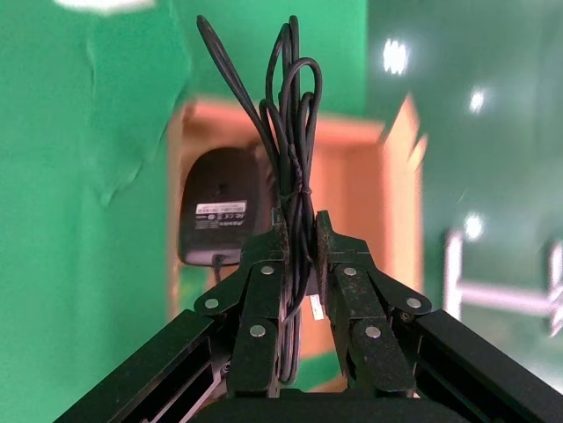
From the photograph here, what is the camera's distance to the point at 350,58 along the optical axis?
0.373 meters

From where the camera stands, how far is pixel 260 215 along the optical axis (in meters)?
0.254

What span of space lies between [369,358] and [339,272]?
3.3 cm

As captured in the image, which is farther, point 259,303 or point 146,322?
point 146,322

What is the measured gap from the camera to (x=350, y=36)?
0.374 meters

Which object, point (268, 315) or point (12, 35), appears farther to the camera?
point (12, 35)

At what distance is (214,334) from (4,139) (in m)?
0.210

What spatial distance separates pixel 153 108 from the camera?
27.0 cm

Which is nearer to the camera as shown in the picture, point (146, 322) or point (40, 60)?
point (40, 60)

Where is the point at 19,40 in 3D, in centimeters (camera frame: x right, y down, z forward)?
(-15.8, -10.3, 22.8)

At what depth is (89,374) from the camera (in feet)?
0.804

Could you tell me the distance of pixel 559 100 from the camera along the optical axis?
68.4cm

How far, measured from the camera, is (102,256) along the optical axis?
0.824 feet

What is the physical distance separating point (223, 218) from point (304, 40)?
0.191 metres

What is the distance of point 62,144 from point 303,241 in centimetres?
18.3

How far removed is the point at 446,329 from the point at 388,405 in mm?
35

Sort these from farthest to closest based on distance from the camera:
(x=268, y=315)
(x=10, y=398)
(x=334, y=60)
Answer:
(x=334, y=60) > (x=10, y=398) > (x=268, y=315)

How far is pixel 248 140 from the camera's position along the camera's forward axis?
291mm

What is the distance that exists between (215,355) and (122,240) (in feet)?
0.617

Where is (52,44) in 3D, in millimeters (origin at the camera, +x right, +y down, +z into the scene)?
(-143, -104, 237)

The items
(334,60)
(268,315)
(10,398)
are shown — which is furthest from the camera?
(334,60)

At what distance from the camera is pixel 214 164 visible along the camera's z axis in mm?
255

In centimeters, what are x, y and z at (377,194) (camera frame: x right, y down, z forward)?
(8.4, -1.5, 33.8)
